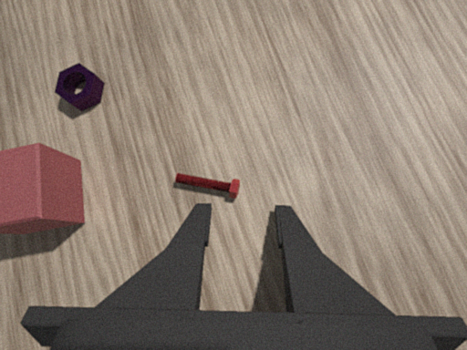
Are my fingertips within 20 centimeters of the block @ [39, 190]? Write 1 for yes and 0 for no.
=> 1
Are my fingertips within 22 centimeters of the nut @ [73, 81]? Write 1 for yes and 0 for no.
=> 1
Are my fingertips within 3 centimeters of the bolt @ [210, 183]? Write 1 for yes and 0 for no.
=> 1
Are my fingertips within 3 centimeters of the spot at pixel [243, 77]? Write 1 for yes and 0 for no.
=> 0
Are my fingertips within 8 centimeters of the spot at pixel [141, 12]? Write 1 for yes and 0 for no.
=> 0
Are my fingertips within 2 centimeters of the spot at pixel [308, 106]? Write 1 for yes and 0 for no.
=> 0
